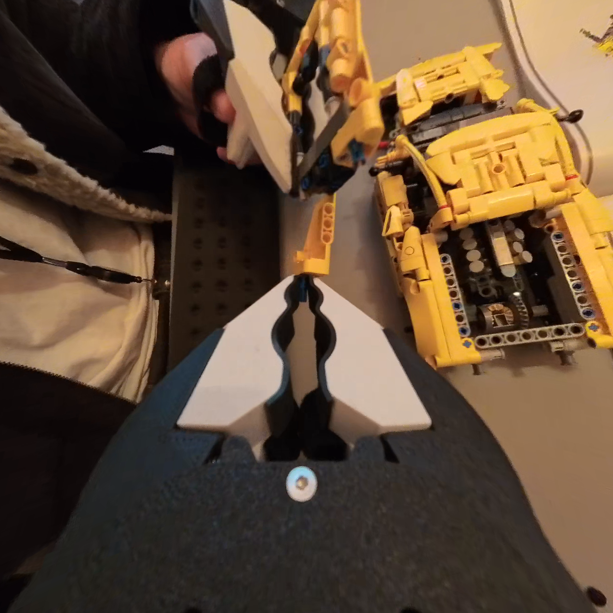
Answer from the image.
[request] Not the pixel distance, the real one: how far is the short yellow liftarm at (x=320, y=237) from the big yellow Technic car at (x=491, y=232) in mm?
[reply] 116
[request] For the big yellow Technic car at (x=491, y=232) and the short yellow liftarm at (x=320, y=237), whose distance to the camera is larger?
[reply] big yellow Technic car
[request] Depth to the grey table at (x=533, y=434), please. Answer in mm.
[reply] 176
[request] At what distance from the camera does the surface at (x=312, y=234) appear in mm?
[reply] 137
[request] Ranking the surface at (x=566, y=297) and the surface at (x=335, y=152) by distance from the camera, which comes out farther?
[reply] surface at (x=566, y=297)
